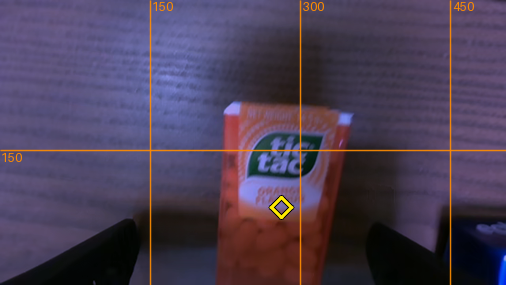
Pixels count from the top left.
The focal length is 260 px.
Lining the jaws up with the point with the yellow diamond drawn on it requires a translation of 0.4 inches right and 1.2 inches up.
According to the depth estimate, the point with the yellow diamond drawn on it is 2.6 inches from the camera.
